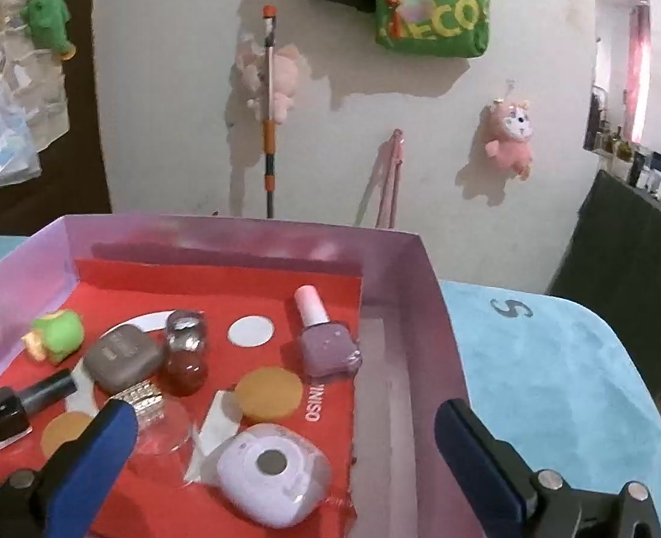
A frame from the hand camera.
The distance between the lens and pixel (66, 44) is 71.8 centimetres.
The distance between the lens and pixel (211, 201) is 124.2 centimetres.
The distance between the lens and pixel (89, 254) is 28.1 centimetres.
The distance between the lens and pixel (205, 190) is 122.2 centimetres.
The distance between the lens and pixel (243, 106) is 107.0 centimetres.
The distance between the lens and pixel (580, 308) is 32.1 centimetres.
